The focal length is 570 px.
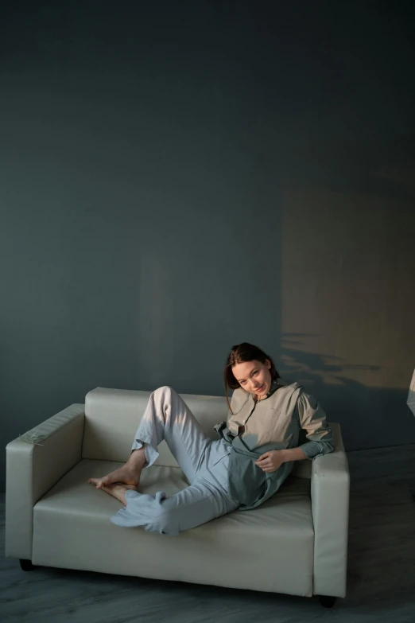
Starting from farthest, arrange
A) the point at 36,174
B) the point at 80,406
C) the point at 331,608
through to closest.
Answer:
the point at 36,174 > the point at 80,406 > the point at 331,608

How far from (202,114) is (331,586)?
2.70 metres

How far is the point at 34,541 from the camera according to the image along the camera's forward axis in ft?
7.47

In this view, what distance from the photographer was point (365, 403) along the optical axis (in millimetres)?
3908

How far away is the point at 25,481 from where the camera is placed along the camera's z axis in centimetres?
225

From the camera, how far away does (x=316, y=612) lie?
215 cm

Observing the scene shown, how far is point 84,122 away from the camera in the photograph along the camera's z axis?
134 inches

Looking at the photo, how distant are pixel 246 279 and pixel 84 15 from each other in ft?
6.08

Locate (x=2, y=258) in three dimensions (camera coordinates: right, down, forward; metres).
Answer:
(-1.21, -0.31, 3.35)

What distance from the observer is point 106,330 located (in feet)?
11.5

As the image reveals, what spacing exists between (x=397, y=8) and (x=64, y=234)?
8.61 feet

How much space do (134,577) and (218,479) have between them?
54 centimetres

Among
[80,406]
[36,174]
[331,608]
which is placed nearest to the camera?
[331,608]

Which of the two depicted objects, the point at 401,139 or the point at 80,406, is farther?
the point at 401,139

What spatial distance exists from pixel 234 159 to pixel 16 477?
2291 millimetres

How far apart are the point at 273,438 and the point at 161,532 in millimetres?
576

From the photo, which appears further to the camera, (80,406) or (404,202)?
(404,202)

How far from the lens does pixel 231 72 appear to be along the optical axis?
354 cm

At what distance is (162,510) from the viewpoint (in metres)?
2.09

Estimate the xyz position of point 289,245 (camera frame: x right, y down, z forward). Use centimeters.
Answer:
(53, -43, 369)

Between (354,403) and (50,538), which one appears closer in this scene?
(50,538)

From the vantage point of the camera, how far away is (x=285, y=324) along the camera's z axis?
3729 millimetres

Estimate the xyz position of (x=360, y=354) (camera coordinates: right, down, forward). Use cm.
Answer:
(104, 29, 385)
